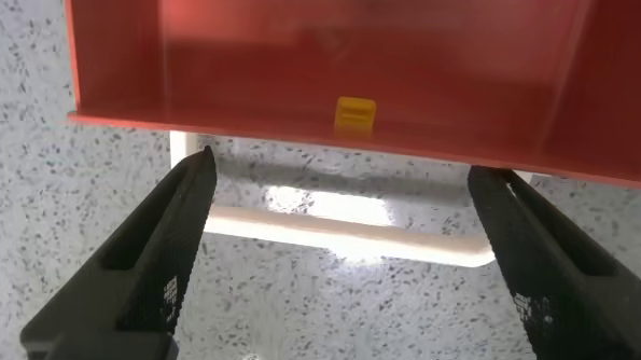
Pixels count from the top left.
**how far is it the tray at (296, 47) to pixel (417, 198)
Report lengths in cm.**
It comes to 10.1 centimeters.

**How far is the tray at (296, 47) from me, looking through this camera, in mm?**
175 millimeters.

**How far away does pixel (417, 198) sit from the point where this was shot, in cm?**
Its depth is about 18.9 centimeters.

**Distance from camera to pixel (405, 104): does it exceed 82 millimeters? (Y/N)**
Y

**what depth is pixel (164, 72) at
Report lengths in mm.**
Roughly 173 millimeters from the viewpoint.

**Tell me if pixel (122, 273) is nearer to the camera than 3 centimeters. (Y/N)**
N

